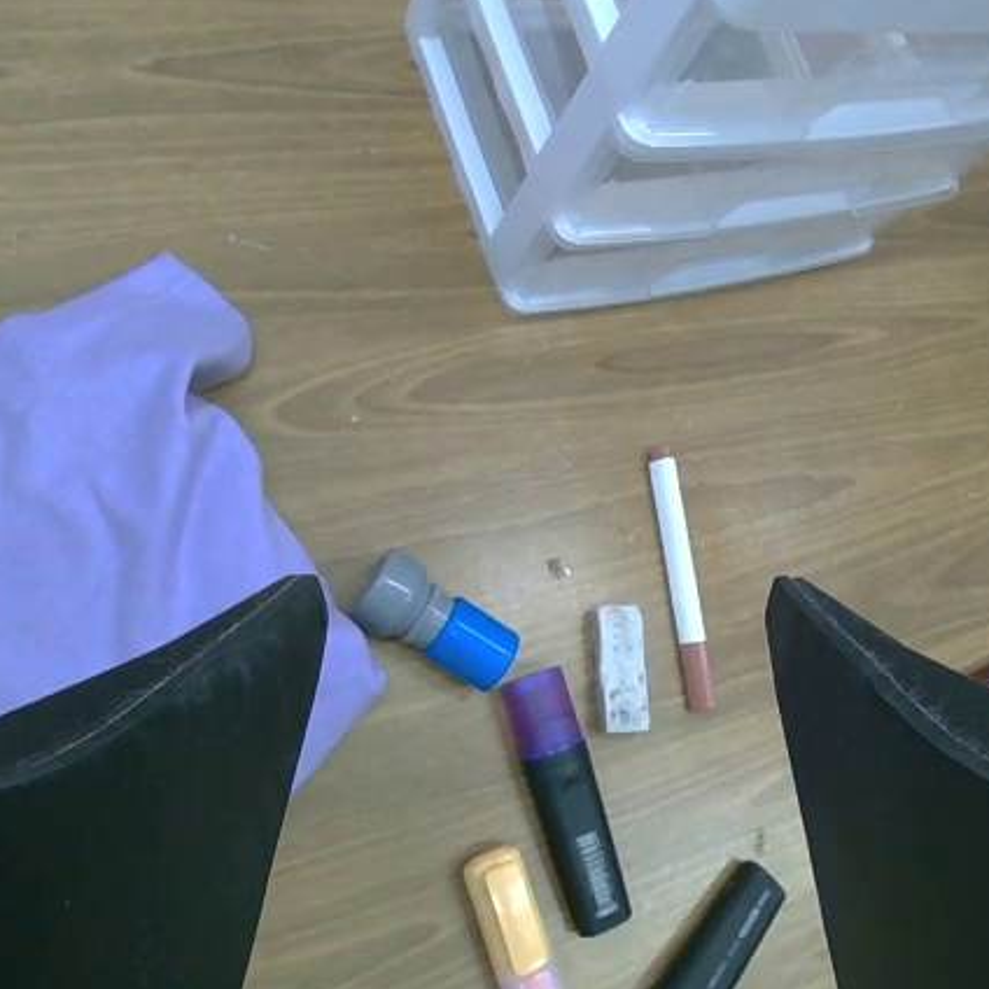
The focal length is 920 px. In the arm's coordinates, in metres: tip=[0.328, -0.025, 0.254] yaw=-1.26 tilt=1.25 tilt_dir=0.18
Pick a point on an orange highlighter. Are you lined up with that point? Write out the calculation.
Orange highlighter: pixel (507, 908)
Where the gripper would land if lowered straight down: (355, 715)
Offset right in the picture ≈ 0.063 m
Offset up in the picture ≈ -0.068 m
Picture right, in the arm's axes = (cos(yaw), sin(yaw)) = (cos(-1.26), sin(-1.26)) = (0.306, -0.952)
Picture up, in the arm's axes = (-sin(yaw), cos(yaw)) = (0.952, 0.306)
Move = offset right · picture right + offset up · picture up = 0.063 · (0.306, -0.952) + (-0.068) · (0.952, 0.306) = (-0.045, -0.081) m
Target = tip + move = (0.328, -0.025) + (-0.045, -0.081) = (0.283, -0.106) m
Length of the move = √((-0.045)² + (-0.081)²) = 0.093 m
Lined up (within 0.02 m)? 0.093 ≥ 0.02, so no
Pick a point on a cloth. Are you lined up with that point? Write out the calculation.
Cloth: pixel (45, 511)
Where the gripper would land if lowered straight down: (355, 715)
Offset right in the picture ≈ -0.110 m
Offset up in the picture ≈ 0.063 m
Picture right, in the arm's axes = (cos(yaw), sin(yaw)) = (cos(-1.26), sin(-1.26)) = (0.306, -0.952)
Picture up, in the arm's axes = (-sin(yaw), cos(yaw)) = (0.952, 0.306)
Move = offset right · picture right + offset up · picture up = -0.110 · (0.306, -0.952) + 0.063 · (0.952, 0.306) = (0.026, 0.124) m
Target = tip + move = (0.328, -0.025) + (0.026, 0.124) = (0.354, 0.099) m
Length of the move = √(0.026² + 0.124²) = 0.127 m
Lined up (within 0.02 m)? 0.127 ≥ 0.02, so no
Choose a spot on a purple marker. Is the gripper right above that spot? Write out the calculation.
Purple marker: pixel (537, 703)
Where the gripper would land if lowered straight down: (355, 715)
Offset right in the picture ≈ 0.074 m
Offset up in the picture ≈ 0.009 m
Picture right, in the arm's axes = (cos(yaw), sin(yaw)) = (cos(-1.26), sin(-1.26)) = (0.306, -0.952)
Picture up, in the arm's axes = (-sin(yaw), cos(yaw)) = (0.952, 0.306)
Move = offset right · picture right + offset up · picture up = 0.074 · (0.306, -0.952) + 0.009 · (0.952, 0.306) = (0.031, -0.068) m
Target = tip + move = (0.328, -0.025) + (0.031, -0.068) = (0.359, -0.093) m
Length of the move = √(0.031² + (-0.068)²) = 0.075 m
Lined up (within 0.02 m)? 0.075 ≥ 0.02, so no
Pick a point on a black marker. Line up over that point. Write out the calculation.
Black marker: pixel (703, 973)
Where the gripper would land if lowered straight down: (355, 715)
Offset right in the picture ≈ 0.149 m
Offset up in the picture ≈ -0.096 m
Picture right, in the arm's axes = (cos(yaw), sin(yaw)) = (cos(-1.26), sin(-1.26)) = (0.306, -0.952)
Picture up, in the arm's axes = (-sin(yaw), cos(yaw)) = (0.952, 0.306)
Move = offset right · picture right + offset up · picture up = 0.149 · (0.306, -0.952) + (-0.096) · (0.952, 0.306) = (-0.046, -0.171) m
Target = tip + move = (0.328, -0.025) + (-0.046, -0.171) = (0.282, -0.196) m
Length of the move = √((-0.046)² + (-0.171)²) = 0.177 m
Lined up before moving (within 0.02 m)? 0.177 ≥ 0.02, so no
